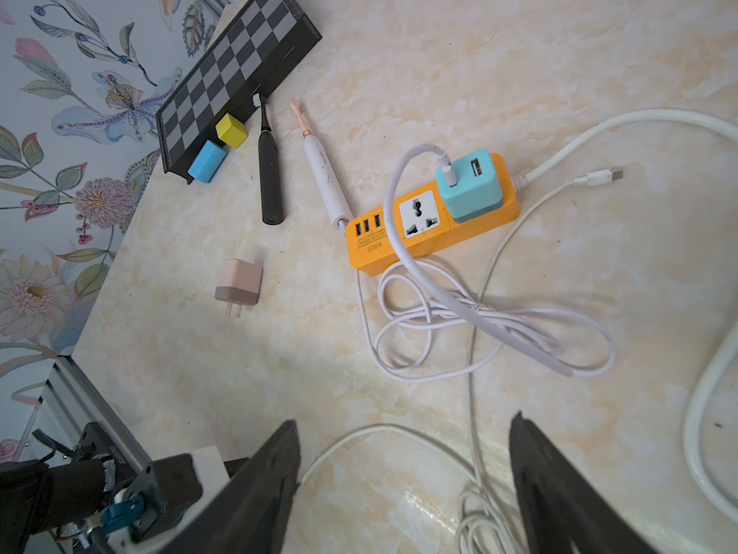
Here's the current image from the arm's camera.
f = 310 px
> After a 180-degree roll of the camera about its lens axis, is the orange power strip pictured to the left or right of the pink-brown plug adapter @ 239,280?
left
> With the photo rotated by two full turns, is the pink-brown plug adapter @ 239,280 to the right or left of the orange power strip?
left
